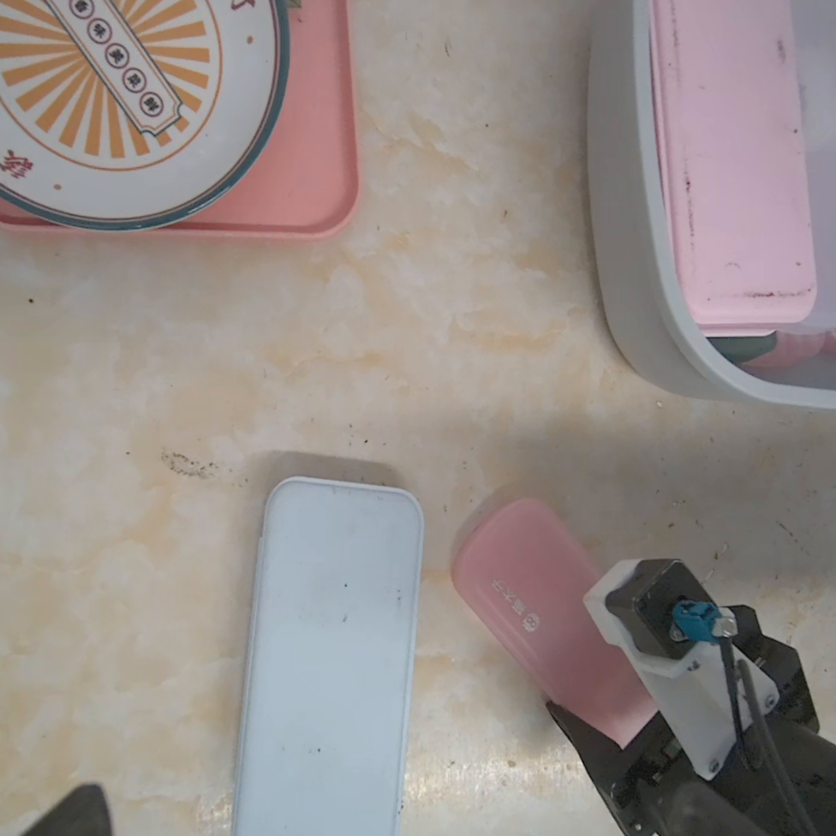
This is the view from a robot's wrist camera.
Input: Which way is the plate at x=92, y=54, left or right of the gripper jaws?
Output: From what I can see, left.
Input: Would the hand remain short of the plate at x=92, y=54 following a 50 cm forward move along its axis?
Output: no
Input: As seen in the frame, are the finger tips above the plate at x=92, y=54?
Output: No.
